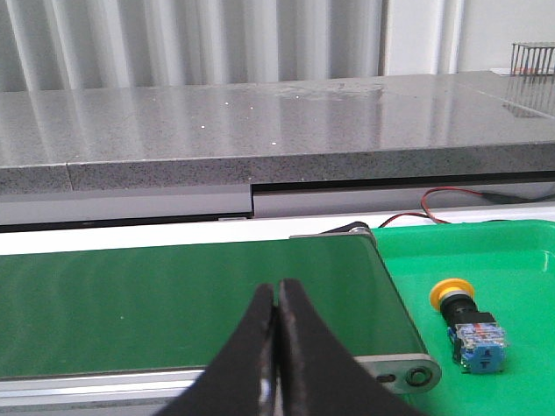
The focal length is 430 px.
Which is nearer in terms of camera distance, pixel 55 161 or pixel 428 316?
pixel 428 316

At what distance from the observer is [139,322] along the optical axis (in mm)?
297

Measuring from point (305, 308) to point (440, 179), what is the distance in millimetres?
524

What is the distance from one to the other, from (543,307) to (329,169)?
0.867 feet

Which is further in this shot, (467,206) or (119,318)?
(467,206)

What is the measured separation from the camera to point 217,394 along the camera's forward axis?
0.219 feet

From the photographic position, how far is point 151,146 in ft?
1.883

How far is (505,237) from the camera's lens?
18.66 inches

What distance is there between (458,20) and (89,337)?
3.501 ft

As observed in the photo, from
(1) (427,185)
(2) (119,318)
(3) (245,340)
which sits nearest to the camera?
(3) (245,340)

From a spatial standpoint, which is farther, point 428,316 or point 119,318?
point 428,316

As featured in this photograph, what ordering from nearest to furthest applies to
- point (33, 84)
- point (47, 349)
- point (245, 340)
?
1. point (245, 340)
2. point (47, 349)
3. point (33, 84)

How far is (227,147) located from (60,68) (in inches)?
26.21

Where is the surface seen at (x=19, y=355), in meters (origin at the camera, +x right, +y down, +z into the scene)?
(-0.162, 0.092, 0.274)

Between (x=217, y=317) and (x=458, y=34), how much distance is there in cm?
100.9

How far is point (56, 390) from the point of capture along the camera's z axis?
0.257m

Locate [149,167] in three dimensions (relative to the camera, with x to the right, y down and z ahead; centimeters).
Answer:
(-15.6, -4.9, 52.6)

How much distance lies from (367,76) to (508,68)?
35.2 cm

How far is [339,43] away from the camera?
101.8cm

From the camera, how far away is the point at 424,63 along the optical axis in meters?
1.068

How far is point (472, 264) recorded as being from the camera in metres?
0.461

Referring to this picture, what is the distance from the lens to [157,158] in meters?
0.531

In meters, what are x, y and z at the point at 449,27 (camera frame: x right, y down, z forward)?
(0.410, -0.432, 1.034)
